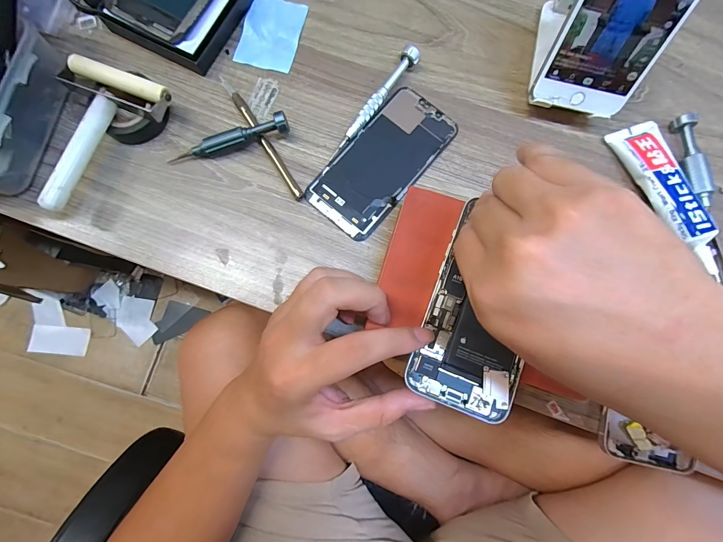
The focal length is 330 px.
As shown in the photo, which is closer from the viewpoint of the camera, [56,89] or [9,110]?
[9,110]

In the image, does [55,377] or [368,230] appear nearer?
[368,230]

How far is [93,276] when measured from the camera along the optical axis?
0.946 meters

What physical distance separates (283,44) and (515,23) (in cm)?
22.4

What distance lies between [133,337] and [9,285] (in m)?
0.298

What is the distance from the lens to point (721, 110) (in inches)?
12.14

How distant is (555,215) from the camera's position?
0.137 meters

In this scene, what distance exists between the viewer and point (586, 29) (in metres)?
0.245

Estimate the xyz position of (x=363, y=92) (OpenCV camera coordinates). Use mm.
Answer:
(1, -164, 305)

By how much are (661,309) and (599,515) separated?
39.7 cm

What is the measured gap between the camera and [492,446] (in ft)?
1.459

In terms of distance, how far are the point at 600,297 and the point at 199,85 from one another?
1.114 feet

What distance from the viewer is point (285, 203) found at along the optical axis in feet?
0.935

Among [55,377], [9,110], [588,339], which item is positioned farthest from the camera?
[55,377]

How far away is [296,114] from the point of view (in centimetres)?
29.7

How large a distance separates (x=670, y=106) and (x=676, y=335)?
0.306m

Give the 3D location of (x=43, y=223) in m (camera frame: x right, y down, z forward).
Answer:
(-0.271, -0.041, 0.281)

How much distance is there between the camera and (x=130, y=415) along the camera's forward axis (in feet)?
3.081

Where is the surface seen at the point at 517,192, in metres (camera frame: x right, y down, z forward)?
(0.075, -0.038, 0.159)

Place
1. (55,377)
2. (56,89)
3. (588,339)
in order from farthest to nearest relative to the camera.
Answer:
(55,377) > (56,89) > (588,339)

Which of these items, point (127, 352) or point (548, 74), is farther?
point (127, 352)

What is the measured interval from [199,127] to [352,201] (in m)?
0.154

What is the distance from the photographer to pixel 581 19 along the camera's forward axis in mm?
242
